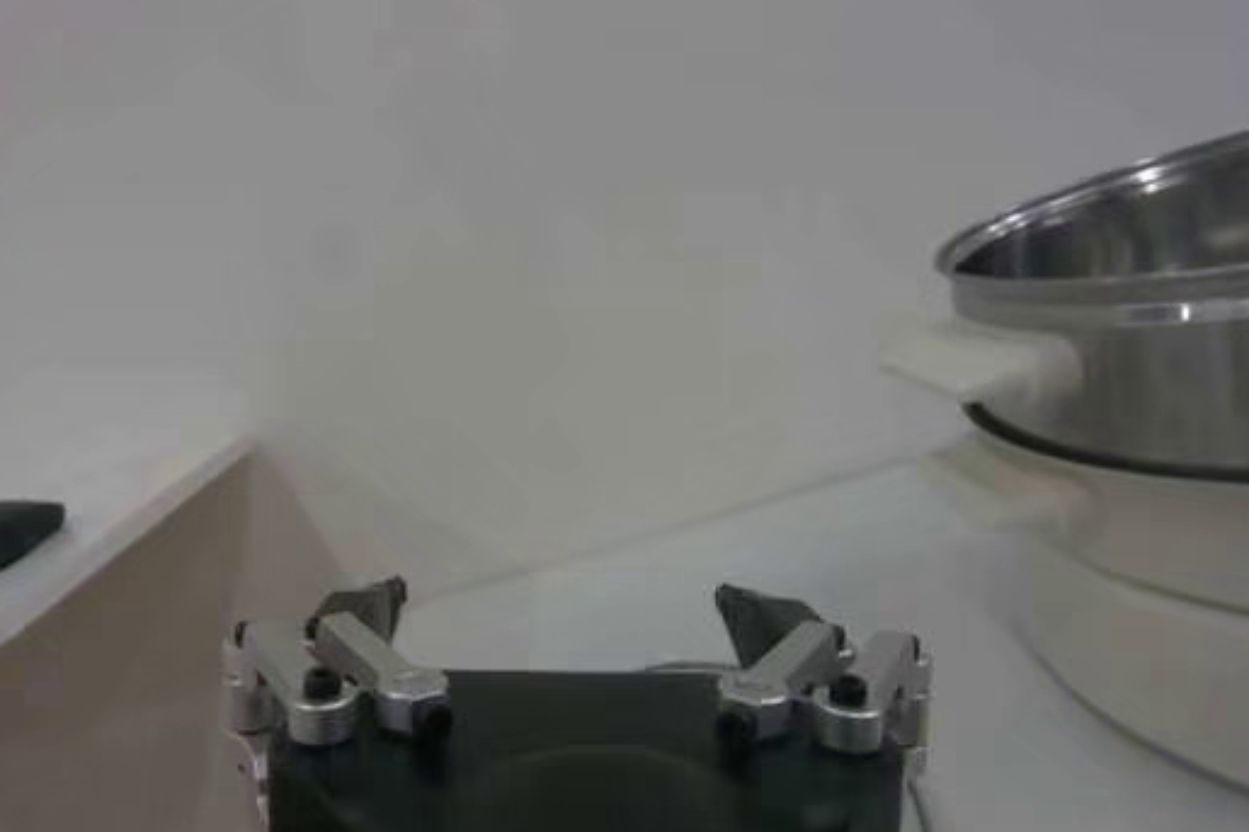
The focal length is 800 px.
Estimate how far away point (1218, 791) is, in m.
0.324
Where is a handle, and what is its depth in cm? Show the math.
Position in the image: (973, 362)
Opposite edges: (887, 348), (1081, 380)
Size in pixels = sqrt((1081 - 887)^2 + (380 - 348)^2) = 197 px
True size ≈ 8.5 cm
Distance = focal length * true size / size in pixels = 800 * 8.5 / 197 = 34.5 cm
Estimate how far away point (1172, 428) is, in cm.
28.1
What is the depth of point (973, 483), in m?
0.357
